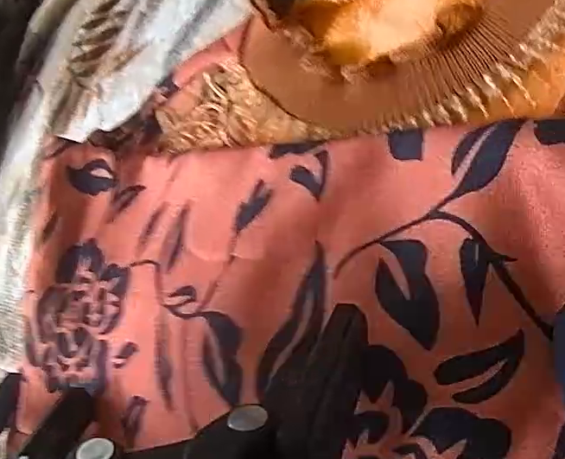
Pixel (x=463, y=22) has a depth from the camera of 16 centimetres.
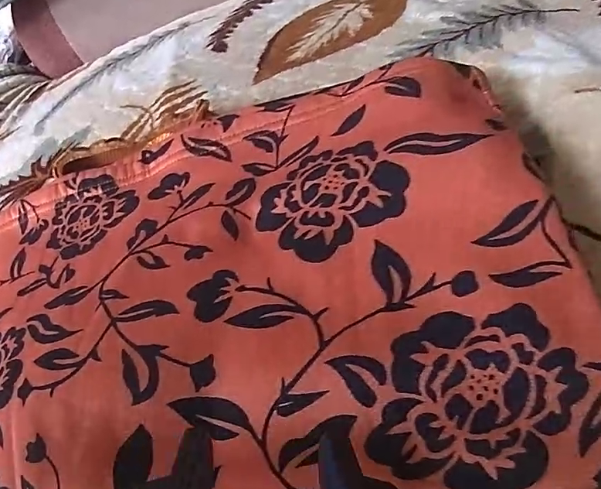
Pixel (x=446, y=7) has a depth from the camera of 38 centimetres.
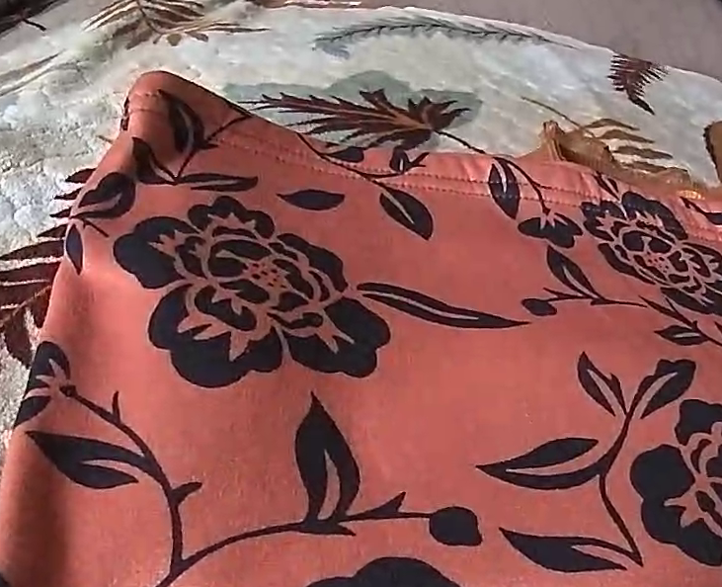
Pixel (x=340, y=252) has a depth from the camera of 20 centimetres.
